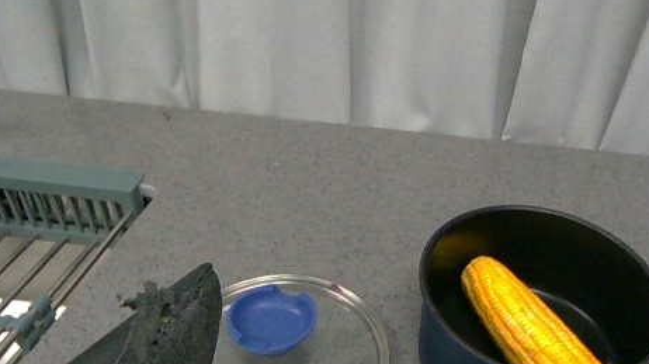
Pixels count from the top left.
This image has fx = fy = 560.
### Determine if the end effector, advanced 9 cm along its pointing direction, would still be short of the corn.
Yes

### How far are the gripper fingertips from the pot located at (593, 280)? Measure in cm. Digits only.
38.1

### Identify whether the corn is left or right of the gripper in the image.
right

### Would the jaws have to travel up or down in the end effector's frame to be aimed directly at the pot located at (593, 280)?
down

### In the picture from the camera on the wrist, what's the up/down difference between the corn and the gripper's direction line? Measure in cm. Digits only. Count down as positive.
21.0

